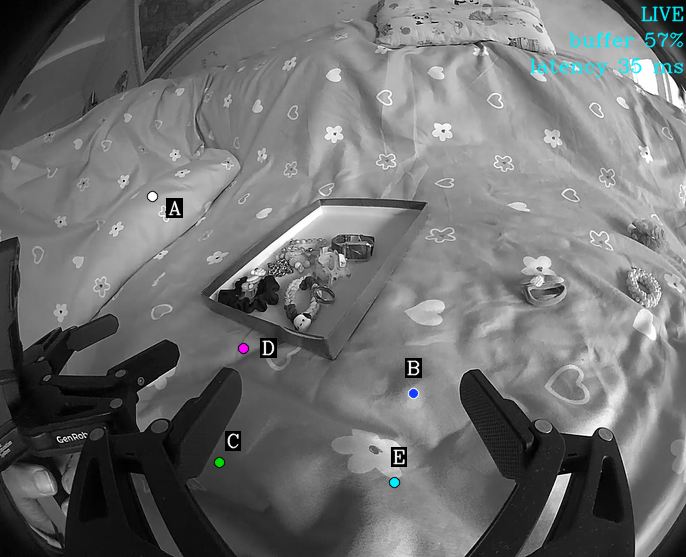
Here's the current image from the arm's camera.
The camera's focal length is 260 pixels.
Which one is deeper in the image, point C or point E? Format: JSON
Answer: {"estimate": "point C"}
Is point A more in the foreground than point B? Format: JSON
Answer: {"estimate": false}
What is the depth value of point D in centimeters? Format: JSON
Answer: {"estimate_cm": 25.6}
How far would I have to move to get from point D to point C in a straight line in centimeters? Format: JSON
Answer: {"estimate_cm": 14.3}
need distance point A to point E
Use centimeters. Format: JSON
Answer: {"estimate_cm": 74.1}
